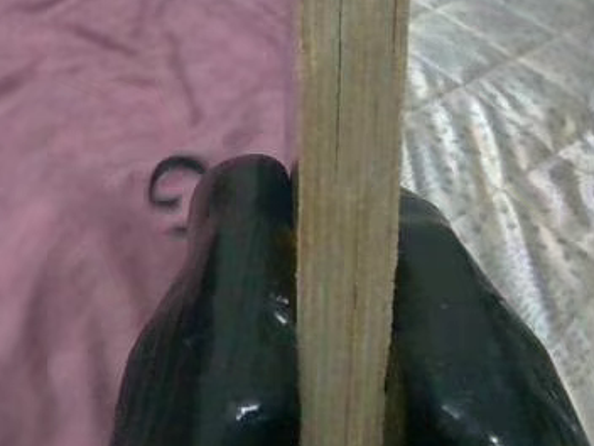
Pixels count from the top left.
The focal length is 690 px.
### Find the distance between pixel 132,125 and pixel 468,0. In m, please. Leave out the unit.
0.45

### Find the distance between pixel 561,44 and pixel 151,29. In m, please. Leave out the unit.
0.43

### Find the distance between pixel 178,134 and pixel 577,152. In m, please. Leave out the unit.
0.34

